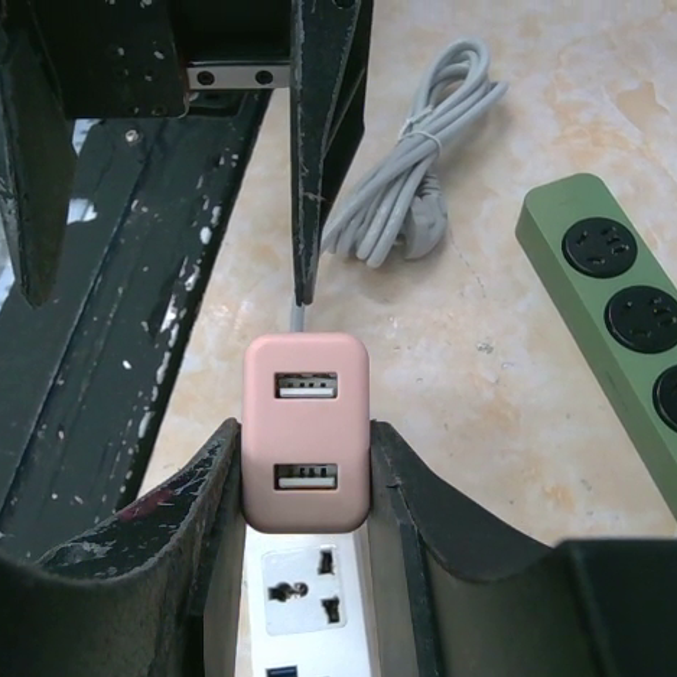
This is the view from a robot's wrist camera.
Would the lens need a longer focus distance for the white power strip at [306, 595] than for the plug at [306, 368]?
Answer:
Yes
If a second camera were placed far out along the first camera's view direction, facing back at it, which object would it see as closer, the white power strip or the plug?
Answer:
The white power strip
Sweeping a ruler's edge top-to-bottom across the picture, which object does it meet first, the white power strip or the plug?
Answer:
The plug
